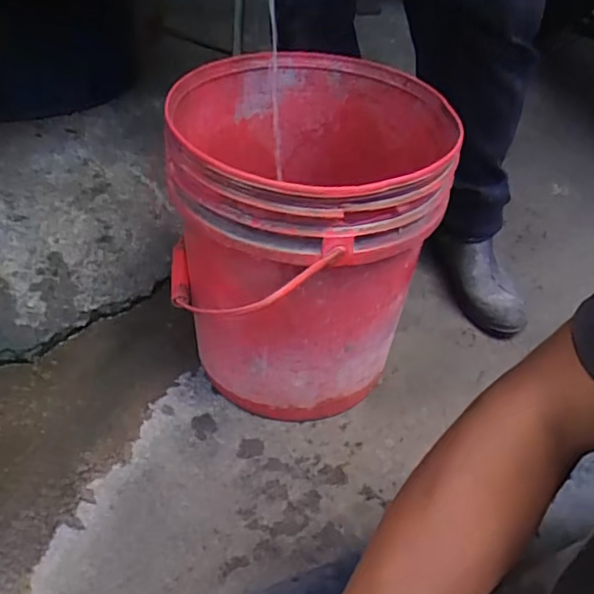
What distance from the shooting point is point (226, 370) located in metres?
0.730

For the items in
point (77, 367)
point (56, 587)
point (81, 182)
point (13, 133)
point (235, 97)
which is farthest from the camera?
point (13, 133)

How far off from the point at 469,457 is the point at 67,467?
54.5 centimetres

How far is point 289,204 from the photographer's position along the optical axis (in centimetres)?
49.7

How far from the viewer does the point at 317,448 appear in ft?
2.379

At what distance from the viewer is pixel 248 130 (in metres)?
0.753

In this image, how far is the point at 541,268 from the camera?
3.454 feet

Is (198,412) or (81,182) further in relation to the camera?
(81,182)

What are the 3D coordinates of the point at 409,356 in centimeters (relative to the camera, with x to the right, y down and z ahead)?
(16.9, 9.0, 85.2)

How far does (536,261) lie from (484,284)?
0.708 ft

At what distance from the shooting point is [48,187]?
3.283 feet

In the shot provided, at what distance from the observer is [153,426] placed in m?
0.737

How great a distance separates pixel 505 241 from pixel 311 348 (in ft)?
2.029

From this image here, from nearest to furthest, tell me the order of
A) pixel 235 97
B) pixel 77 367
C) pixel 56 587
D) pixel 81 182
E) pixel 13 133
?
pixel 56 587 → pixel 235 97 → pixel 77 367 → pixel 81 182 → pixel 13 133

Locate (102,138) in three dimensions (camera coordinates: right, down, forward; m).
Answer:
(-0.399, -0.325, 1.162)

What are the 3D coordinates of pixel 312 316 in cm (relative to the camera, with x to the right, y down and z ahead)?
(1.7, 2.1, 60.6)

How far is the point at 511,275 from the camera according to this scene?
1019mm

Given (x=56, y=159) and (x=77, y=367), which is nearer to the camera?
(x=77, y=367)

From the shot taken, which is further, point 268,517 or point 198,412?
point 198,412

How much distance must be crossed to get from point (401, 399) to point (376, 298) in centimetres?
23.5

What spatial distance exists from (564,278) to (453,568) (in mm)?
871

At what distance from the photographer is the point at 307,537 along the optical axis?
638mm

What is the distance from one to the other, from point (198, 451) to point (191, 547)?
0.395 feet
